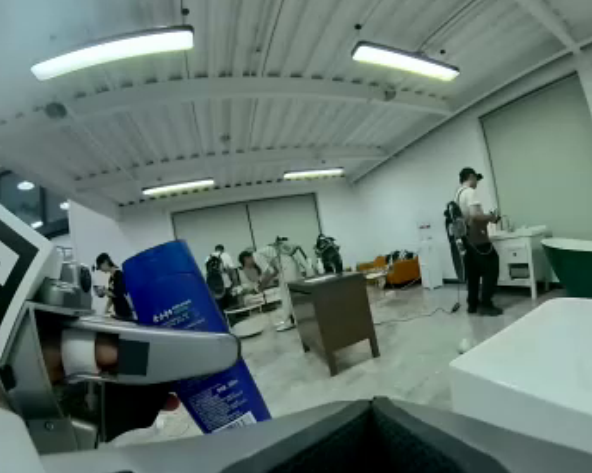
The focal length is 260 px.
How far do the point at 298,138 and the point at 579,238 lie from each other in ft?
13.715

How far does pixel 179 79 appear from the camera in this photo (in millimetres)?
2421

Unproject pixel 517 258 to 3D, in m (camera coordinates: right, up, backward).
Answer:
(2.406, -0.189, -2.182)

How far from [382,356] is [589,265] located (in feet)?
6.758

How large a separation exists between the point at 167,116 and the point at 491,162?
4191 millimetres

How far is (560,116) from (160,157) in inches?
211.85

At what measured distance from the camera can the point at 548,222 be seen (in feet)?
7.238

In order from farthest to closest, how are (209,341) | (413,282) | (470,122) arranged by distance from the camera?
1. (413,282)
2. (470,122)
3. (209,341)

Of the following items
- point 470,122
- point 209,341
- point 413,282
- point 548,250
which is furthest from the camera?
point 413,282

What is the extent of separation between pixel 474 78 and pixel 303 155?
9.467 ft

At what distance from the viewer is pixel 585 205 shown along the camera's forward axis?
173.6cm

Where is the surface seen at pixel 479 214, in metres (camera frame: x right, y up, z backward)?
(1.695, 0.261, -2.052)

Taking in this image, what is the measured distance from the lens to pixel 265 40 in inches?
83.42

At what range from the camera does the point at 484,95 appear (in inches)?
103.06

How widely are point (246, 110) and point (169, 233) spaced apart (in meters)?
3.148

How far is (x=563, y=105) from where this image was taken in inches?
72.28

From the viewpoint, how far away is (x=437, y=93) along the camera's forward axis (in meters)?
3.043

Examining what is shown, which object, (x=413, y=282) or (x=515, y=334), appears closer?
(x=515, y=334)

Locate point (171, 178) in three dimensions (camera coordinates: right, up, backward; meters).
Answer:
(-2.148, 1.006, -4.527)

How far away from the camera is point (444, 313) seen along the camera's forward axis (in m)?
2.461

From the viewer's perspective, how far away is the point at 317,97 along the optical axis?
2.731m

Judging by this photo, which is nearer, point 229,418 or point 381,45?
point 229,418
